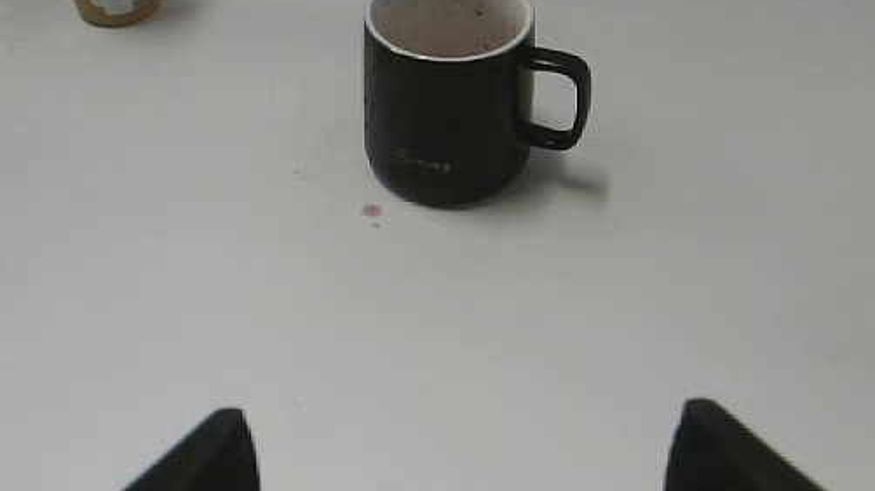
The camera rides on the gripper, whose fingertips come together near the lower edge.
the mug at pixel x=448, y=93 from gripper fingertips	29 centimeters.
